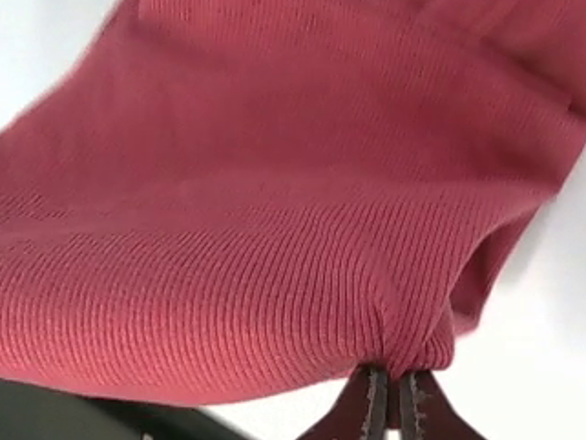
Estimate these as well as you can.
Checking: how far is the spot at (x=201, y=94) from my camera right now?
9.7 in.

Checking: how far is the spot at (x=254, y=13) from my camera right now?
9.7 in.

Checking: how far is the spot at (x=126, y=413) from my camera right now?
15.1 in.

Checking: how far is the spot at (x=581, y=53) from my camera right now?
8.6 in.

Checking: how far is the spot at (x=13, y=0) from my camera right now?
13.6 in.

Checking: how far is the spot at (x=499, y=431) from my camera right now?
11.5 in.

